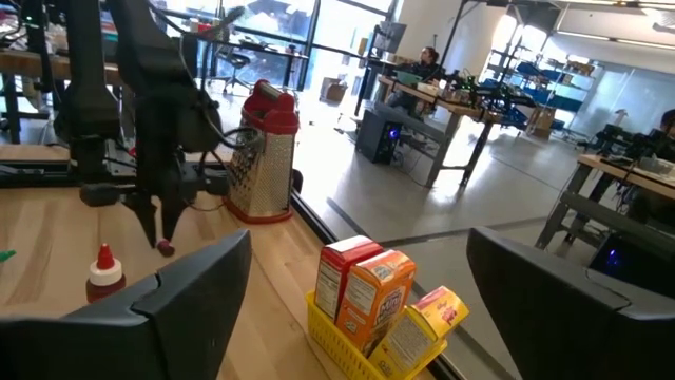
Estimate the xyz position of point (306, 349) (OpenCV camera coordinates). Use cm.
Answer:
(-3.6, 20.3, 42.5)

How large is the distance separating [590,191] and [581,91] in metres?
2.720

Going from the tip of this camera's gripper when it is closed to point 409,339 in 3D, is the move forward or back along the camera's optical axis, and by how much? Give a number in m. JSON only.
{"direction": "forward", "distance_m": 0.236}

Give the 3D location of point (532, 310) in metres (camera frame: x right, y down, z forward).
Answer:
(0.045, 0.029, 0.079)

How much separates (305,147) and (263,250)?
10.185 feet

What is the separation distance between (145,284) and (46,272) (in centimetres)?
49.7

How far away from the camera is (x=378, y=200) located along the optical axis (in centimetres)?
287.8

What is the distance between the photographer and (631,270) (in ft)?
6.630

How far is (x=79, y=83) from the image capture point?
550 mm

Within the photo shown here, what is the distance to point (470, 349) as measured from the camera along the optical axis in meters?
1.626

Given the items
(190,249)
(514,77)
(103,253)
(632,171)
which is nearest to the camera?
(103,253)

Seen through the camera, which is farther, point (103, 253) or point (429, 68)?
point (429, 68)

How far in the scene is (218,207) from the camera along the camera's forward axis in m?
0.667

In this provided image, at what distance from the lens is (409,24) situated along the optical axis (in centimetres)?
454.1

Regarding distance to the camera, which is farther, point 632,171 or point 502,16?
point 502,16

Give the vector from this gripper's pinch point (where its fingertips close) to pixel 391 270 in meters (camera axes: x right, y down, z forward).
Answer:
(0.051, 0.073, 0.265)

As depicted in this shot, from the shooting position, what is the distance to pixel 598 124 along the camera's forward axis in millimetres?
4603

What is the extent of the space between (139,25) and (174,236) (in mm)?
312

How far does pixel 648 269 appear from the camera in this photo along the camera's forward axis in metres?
1.955

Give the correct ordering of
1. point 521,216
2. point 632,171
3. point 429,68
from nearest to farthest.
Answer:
point 632,171 → point 521,216 → point 429,68

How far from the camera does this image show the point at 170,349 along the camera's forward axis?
0.206 ft

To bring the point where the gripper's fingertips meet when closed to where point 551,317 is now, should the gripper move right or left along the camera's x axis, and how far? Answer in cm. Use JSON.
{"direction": "right", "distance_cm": 3.6}

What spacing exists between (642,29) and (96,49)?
5.810 meters

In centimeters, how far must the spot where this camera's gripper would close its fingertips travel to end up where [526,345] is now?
4.9

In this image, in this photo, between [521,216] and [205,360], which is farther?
[521,216]

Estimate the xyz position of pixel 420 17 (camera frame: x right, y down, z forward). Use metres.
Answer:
(1.116, -2.218, 4.493)

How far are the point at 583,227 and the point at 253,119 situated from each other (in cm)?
318.3
